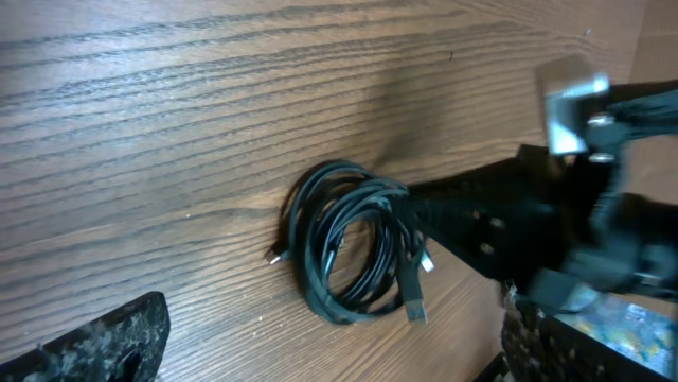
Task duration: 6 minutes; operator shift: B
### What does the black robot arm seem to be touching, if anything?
It seems to be touching the coiled dark cable.

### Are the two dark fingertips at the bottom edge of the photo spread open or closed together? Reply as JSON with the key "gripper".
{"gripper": "open"}

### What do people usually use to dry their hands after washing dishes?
A towel

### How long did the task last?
6 minutes

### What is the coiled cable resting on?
A wooden surface

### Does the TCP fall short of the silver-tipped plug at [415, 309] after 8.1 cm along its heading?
yes

